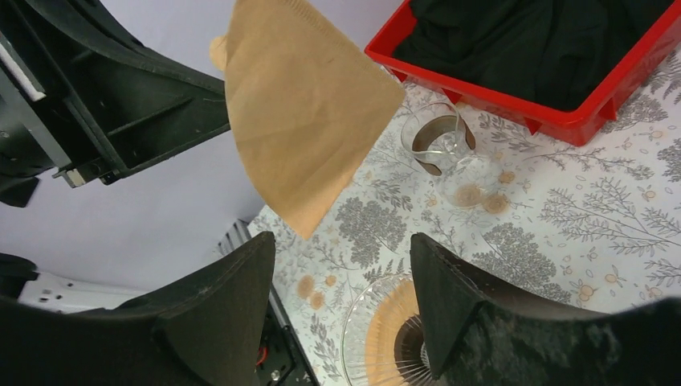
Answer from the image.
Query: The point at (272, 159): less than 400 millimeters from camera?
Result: yep
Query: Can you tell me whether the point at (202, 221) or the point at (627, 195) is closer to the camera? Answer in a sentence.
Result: Of the point at (202, 221) and the point at (627, 195), the lower depth value goes to the point at (627, 195).
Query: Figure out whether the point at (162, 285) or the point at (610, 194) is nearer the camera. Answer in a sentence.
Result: Comparing the point at (610, 194) with the point at (162, 285), the nearer to the camera is the point at (610, 194).
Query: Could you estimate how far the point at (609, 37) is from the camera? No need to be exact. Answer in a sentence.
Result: From the viewpoint of this photo, the point at (609, 37) is 389 millimeters away.
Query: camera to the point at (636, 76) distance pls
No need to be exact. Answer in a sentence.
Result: In camera coordinates, the point at (636, 76) has a depth of 376 millimeters.
